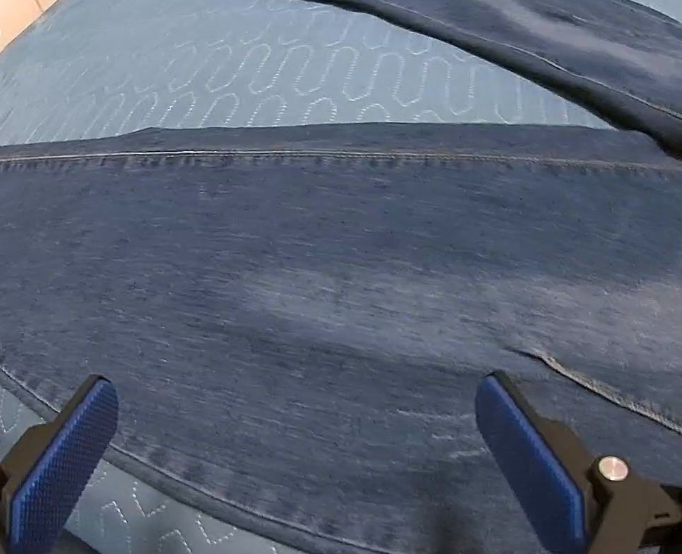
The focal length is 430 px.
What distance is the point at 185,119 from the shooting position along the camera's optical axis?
28.0 cm

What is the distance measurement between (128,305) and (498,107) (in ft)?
0.863

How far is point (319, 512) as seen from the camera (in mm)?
159

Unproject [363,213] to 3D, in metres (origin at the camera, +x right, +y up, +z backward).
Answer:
(0.012, 0.033, -0.227)

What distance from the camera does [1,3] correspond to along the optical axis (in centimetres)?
88.7

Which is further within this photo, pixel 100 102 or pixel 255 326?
pixel 100 102

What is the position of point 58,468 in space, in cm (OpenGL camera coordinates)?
(-5.9, -4.2, -7.1)

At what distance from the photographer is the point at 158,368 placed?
19.2 centimetres

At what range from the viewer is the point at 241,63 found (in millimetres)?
309

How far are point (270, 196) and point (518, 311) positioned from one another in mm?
144

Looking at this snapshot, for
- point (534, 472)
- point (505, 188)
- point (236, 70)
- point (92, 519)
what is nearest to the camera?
point (534, 472)

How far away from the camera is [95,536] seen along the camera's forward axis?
161mm

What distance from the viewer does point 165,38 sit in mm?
347

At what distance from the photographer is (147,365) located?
19.3 centimetres

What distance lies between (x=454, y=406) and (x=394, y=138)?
0.159 metres

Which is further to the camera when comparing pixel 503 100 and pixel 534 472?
pixel 503 100

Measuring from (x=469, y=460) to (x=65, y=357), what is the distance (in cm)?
20.4

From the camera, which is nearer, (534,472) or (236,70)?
(534,472)

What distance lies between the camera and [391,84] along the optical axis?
0.929ft

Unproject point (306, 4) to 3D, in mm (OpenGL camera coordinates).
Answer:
(-28, 257, -351)

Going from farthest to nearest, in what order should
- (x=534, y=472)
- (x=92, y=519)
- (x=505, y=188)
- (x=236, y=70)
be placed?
(x=236, y=70) → (x=505, y=188) → (x=92, y=519) → (x=534, y=472)

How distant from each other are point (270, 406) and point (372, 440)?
0.046 metres

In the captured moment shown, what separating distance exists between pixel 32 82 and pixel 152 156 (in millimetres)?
260
